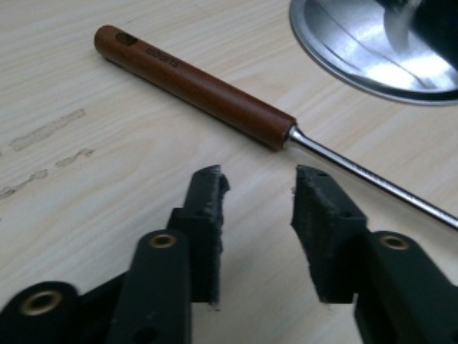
Let me know the depth of the brown wooden handle at (x=213, y=96). roughly 16.1 cm
Quick check: width of the brown wooden handle at (x=213, y=96)? roughly 1.7 cm
